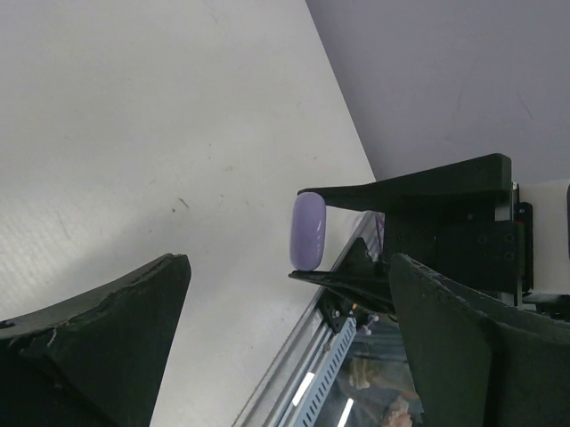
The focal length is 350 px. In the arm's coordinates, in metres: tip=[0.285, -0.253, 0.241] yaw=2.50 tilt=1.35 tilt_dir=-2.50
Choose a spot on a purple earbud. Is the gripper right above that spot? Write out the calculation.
Purple earbud: at (309, 211)
Where the gripper would land: (77, 293)
Gap right in the image ≈ 0.042 m
Gap up in the image ≈ 0.039 m
Image right, in the arm's axes = (cos(yaw), sin(yaw)) = (cos(2.50), sin(2.50)) = (-0.801, 0.598)
Image up, in the arm's axes = (-sin(yaw), cos(yaw)) = (-0.598, -0.801)
Move = gap right · image right + gap up · image up = 0.042 · (-0.801, 0.598) + 0.039 · (-0.598, -0.801) = (-0.057, -0.006) m
Target = tip + move = (0.285, -0.253) + (-0.057, -0.006) = (0.228, -0.259) m
Length of the move = √((-0.057)² + (-0.006)²) = 0.057 m
Lined up (within 0.02 m)? 0.057 ≥ 0.02, so no
